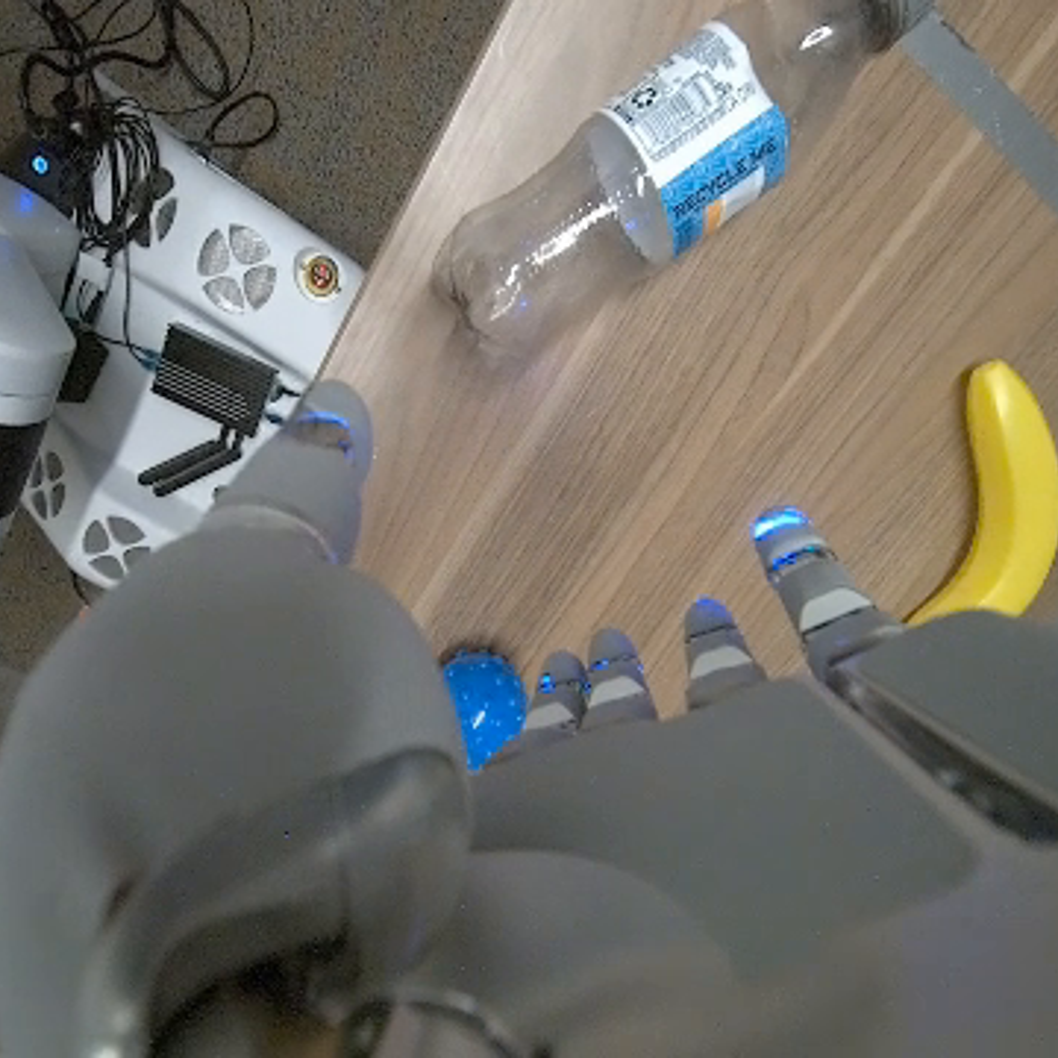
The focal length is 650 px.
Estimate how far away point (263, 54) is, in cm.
100.9
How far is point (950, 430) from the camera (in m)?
0.364
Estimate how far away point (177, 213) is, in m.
0.825
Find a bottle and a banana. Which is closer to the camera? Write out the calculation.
Bottle: at (689, 145), depth ≈ 25.4 cm
Banana: at (997, 583), depth ≈ 36.4 cm
Comparison: 25.4 < 36.4
Closer: bottle
